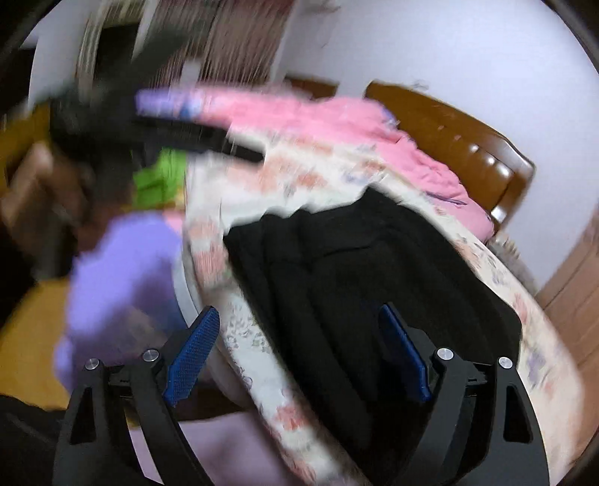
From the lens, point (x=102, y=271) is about 26 cm away.
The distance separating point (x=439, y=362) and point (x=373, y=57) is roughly 294 cm.
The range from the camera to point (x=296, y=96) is 279 cm.
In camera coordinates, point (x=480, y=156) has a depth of 122 cm.
